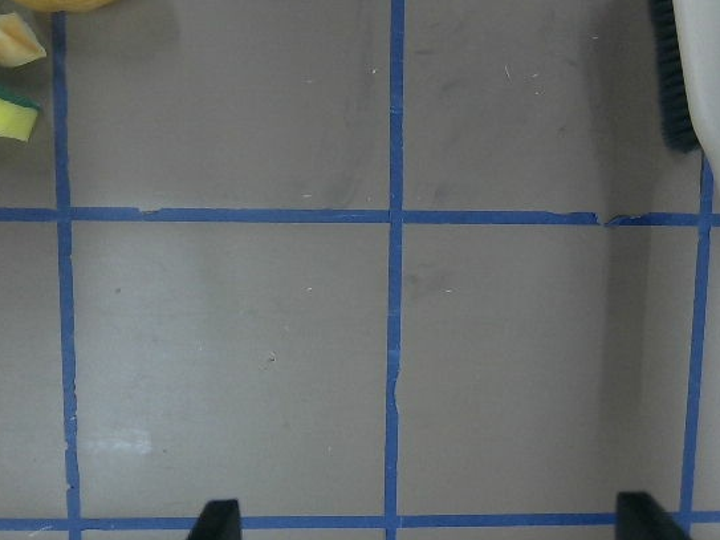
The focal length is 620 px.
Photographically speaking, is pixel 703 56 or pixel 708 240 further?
pixel 708 240

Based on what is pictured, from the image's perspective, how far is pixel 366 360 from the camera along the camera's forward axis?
469 millimetres

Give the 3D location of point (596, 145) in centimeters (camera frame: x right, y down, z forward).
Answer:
(17.7, -9.3, 45.9)

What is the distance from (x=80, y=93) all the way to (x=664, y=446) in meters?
0.518

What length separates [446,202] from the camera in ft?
1.511

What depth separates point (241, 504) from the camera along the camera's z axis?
0.477m

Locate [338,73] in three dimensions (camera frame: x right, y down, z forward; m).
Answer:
(-0.015, -0.142, 0.451)

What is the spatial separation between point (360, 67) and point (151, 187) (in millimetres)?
175

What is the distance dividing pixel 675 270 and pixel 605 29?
7.39 inches

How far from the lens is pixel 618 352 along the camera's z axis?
0.473 m

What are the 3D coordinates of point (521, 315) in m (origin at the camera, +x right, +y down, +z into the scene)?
(0.124, 0.035, 0.469)

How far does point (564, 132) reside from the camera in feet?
1.501

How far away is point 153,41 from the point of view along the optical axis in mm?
447

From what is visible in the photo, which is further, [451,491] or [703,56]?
[451,491]

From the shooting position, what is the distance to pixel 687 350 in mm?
473

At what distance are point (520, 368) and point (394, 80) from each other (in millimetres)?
237

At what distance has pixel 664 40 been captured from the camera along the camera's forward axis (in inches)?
17.83

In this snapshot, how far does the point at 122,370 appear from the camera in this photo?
46.7 centimetres

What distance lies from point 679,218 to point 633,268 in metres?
0.052

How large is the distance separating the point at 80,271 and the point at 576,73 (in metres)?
0.394
